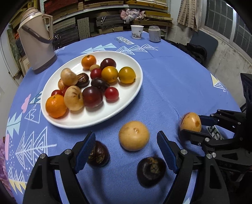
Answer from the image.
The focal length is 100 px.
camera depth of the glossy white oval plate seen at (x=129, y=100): 15.5 centimeters.
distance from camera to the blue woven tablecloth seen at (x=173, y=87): 22.4 centimeters.
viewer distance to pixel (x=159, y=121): 17.2 centimeters.
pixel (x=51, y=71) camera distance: 30.0 centimeters.
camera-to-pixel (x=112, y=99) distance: 17.9 centimeters.
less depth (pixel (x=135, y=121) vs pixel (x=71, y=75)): Pixel (x=135, y=121).
